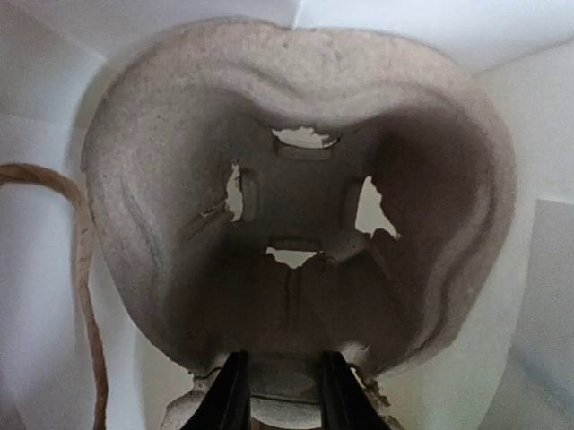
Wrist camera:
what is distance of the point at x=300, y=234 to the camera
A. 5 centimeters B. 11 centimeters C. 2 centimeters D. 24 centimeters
B
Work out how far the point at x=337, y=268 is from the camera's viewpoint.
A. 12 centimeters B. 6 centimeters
A
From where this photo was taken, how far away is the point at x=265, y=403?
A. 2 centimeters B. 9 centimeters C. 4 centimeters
B
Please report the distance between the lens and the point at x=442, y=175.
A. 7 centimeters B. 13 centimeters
A
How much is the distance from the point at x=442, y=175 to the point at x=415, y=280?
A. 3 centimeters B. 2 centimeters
A
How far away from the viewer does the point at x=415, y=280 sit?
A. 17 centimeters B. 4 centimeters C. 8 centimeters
C
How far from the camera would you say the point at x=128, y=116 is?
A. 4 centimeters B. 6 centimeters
B
